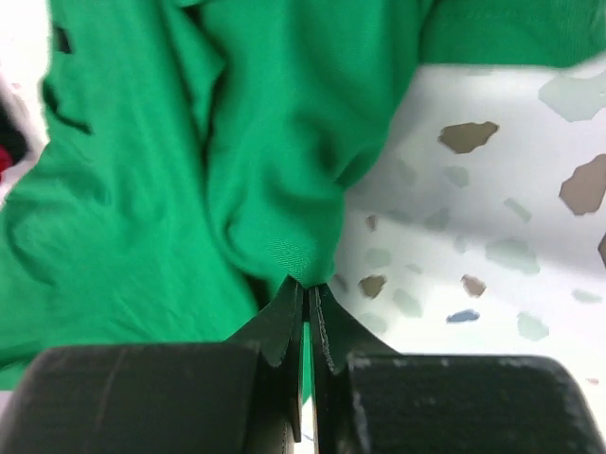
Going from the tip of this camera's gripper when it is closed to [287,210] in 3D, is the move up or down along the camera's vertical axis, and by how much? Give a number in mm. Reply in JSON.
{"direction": "up", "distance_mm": 26}

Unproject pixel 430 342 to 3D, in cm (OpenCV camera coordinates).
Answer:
(6.1, 5.6, 18.9)

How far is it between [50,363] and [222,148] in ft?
0.525

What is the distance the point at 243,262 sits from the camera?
0.184m

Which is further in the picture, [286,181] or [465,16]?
[286,181]

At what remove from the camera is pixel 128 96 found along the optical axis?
0.659ft

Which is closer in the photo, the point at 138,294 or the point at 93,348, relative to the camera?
the point at 93,348

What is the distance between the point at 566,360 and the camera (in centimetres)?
14.9

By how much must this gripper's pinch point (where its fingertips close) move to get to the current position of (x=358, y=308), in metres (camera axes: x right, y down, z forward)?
(0.028, 0.025, 0.060)

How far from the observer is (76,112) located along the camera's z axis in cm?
25.1

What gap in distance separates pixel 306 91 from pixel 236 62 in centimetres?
5.4

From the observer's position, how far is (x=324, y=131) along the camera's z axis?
130 millimetres

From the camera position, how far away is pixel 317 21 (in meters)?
0.124

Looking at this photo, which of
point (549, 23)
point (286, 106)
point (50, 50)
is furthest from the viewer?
point (50, 50)

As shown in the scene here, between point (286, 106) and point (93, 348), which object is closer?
point (93, 348)

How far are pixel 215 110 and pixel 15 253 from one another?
0.826 ft

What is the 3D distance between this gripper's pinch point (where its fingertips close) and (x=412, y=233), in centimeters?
5.1

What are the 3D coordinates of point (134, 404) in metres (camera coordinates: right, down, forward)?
(-0.014, 0.014, 0.030)

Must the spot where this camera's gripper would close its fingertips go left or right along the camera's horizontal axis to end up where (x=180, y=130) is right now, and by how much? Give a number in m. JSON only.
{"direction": "left", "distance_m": 0.063}

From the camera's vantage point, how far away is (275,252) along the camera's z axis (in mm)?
143

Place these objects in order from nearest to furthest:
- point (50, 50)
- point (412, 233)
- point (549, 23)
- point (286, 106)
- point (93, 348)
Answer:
point (93, 348), point (549, 23), point (286, 106), point (412, 233), point (50, 50)

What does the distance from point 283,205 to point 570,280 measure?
0.107 metres

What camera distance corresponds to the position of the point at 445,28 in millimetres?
115

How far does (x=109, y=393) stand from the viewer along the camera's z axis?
0.101 ft

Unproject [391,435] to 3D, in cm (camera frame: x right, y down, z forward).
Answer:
(0.6, 1.6, 2.9)

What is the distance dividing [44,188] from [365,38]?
283mm

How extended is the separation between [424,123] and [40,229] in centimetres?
30.5
